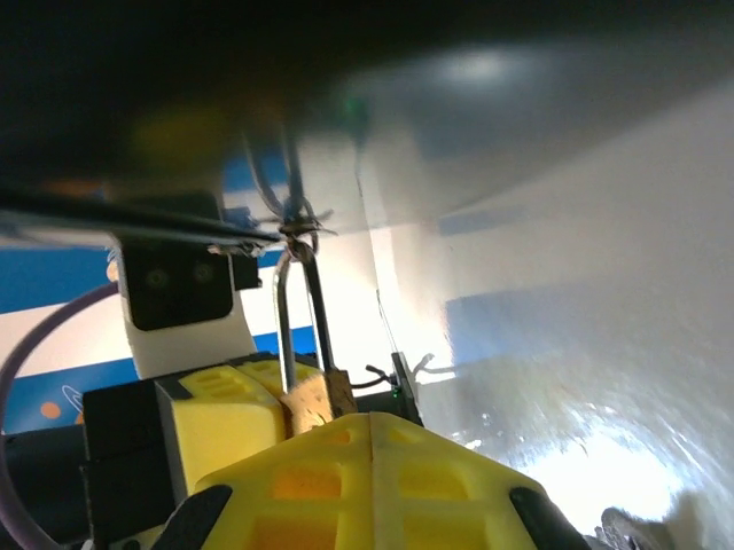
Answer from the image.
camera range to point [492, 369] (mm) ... 170
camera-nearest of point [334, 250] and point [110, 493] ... point [110, 493]
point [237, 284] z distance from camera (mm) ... 197
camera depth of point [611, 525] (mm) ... 98
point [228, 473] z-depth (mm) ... 67
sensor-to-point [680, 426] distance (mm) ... 70
